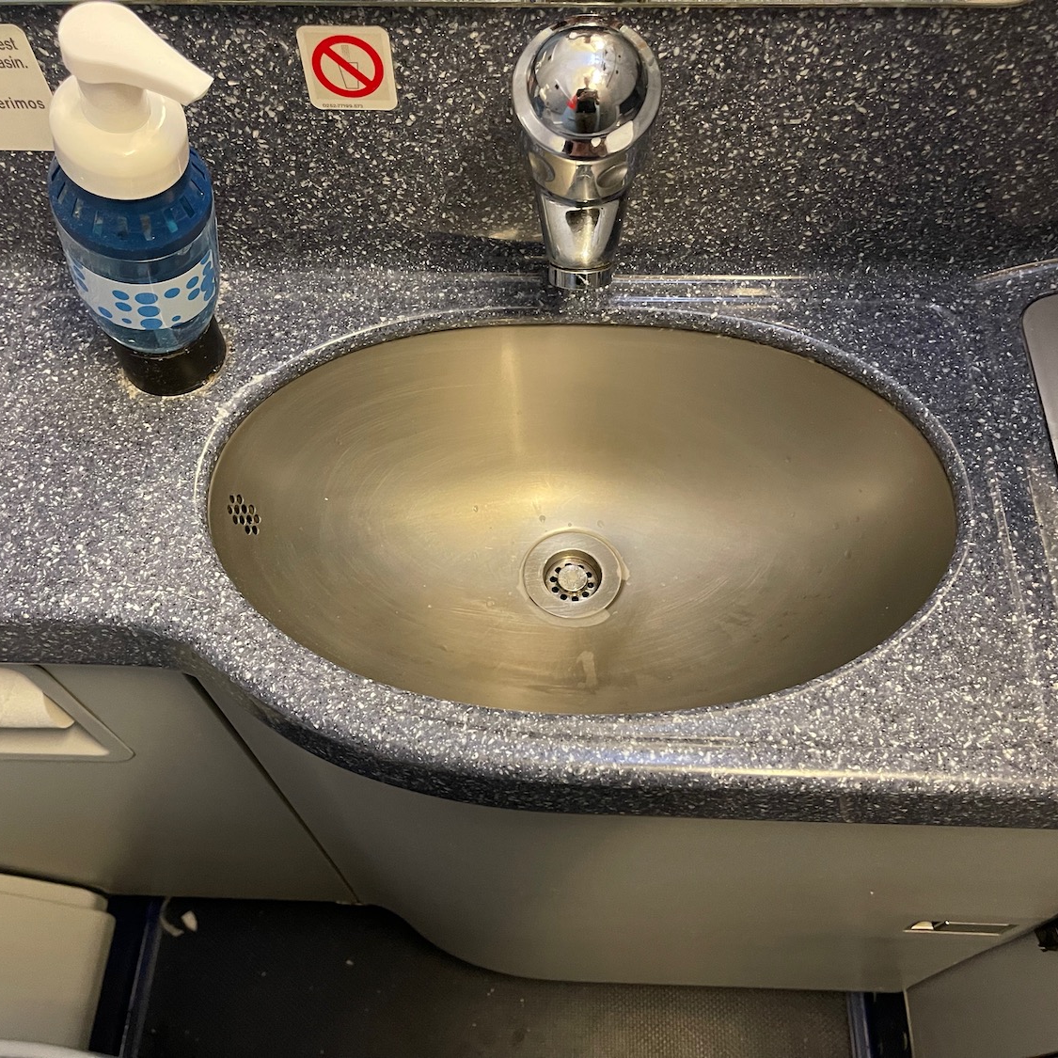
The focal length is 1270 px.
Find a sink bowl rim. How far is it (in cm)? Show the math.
Pixel: (610, 316)
Endpoints: (204, 446), (966, 480)
Apparent size = √((966 - 204)² + (480 - 446)²) = 763 px
True size ≈ 31.6 cm
Distance from the camera = focal length · true size / apparent size = 1270 · 31.6 / 763 = 52.6 cm
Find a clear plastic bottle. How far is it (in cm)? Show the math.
Pixel: (144, 259)
Endpoints: (56, 163), (201, 333)
Apparent size = √((201 - 56)² + (333 - 163)²) = 223 px
True size ≈ 8.1 cm
Distance from the camera = focal length · true size / apparent size = 1270 · 8.1 / 223 = 46.1 cm
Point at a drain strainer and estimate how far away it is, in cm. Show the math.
Pixel: (573, 575)
Endpoints: (523, 572), (621, 577)
Apparent size = √((621 - 523)² + (577 - 572)²) = 98 px
True size ≈ 4.6 cm
Distance from the camera = focal length · true size / apparent size = 1270 · 4.6 / 98 = 59.6 cm
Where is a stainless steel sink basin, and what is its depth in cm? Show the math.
Pixel: (582, 518)
Endpoints: (210, 507), (949, 524)
Apparent size = √((949 - 210)² + (524 - 507)²) = 739 px
True size ≈ 32.9 cm
Distance from the camera = focal length · true size / apparent size = 1270 · 32.9 / 739 = 56.5 cm
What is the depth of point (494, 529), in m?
0.602
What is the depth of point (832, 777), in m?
0.430
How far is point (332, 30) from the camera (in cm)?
47.6
